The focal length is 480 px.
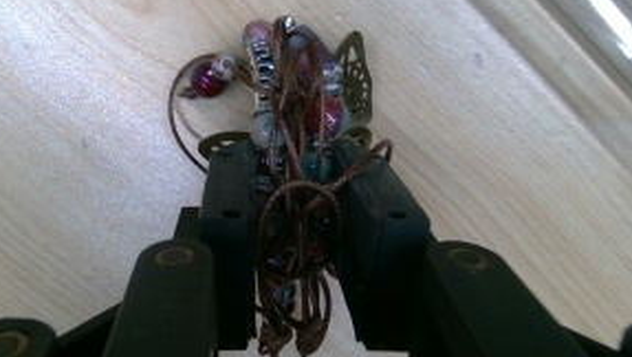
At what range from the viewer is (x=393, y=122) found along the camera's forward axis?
0.13 meters

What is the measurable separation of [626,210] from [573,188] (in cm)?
1.7

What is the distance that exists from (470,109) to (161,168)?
0.282 ft

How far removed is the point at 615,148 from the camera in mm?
143

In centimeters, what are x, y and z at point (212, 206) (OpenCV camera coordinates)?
(-1.7, 0.5, 7.7)

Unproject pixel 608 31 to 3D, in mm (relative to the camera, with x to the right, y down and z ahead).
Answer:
(75, -38, 134)

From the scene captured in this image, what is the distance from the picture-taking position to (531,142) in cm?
14.0

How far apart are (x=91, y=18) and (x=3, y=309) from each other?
9.0 cm

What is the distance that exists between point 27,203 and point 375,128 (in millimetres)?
100

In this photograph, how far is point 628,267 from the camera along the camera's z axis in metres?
0.15

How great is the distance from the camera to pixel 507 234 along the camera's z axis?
0.478ft

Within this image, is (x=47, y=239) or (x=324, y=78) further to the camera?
(x=47, y=239)

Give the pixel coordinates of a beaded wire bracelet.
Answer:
[289,111]

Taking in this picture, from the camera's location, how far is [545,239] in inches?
5.80

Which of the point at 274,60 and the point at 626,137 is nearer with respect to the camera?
the point at 274,60

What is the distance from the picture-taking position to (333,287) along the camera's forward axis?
0.458 feet

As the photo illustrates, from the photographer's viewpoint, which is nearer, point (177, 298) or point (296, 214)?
point (177, 298)

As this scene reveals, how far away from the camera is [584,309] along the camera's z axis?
0.508 ft
